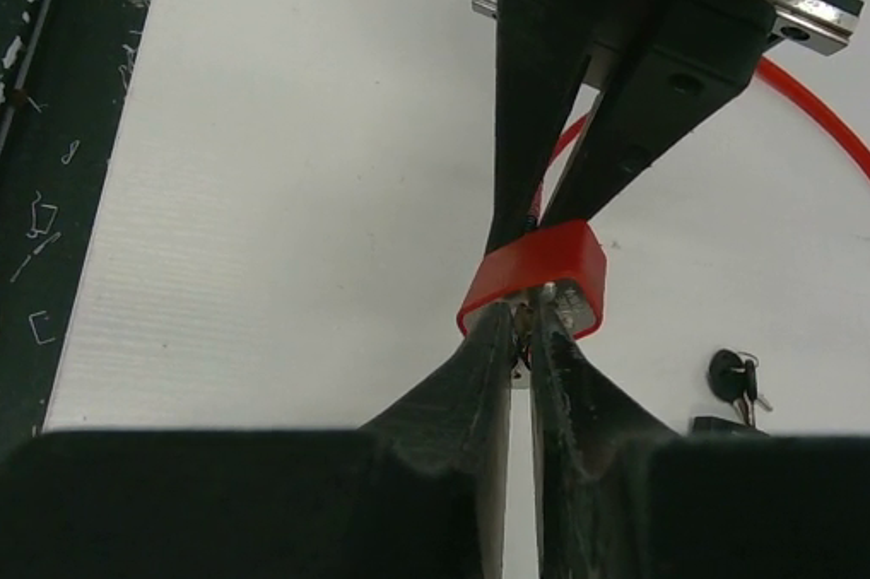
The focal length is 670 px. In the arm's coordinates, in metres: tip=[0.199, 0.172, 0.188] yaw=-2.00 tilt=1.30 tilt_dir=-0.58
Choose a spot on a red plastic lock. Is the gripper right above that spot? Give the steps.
Red plastic lock: at (561, 257)
Spot straight below the gripper: (339, 420)
Offset right in the picture ≈ 0.011 m
Offset up in the picture ≈ 0.017 m
Picture right, in the arm's axes = (cos(yaw), sin(yaw)) = (cos(-2.00), sin(-2.00)) = (-0.416, -0.909)
Picture up, in the arm's axes = (-sin(yaw), cos(yaw)) = (0.909, -0.416)
Move = offset right × picture right + offset up × picture up = 0.011 × (-0.416, -0.909) + 0.017 × (0.909, -0.416) = (0.011, -0.017) m
New position = tip + move = (0.199, 0.172) + (0.011, -0.017) = (0.210, 0.155) m
Distance to move = √(0.011² + (-0.017)²) = 0.02025 m
Lined up (within 0.02 m)? 0.02025 ≥ 0.02, so no
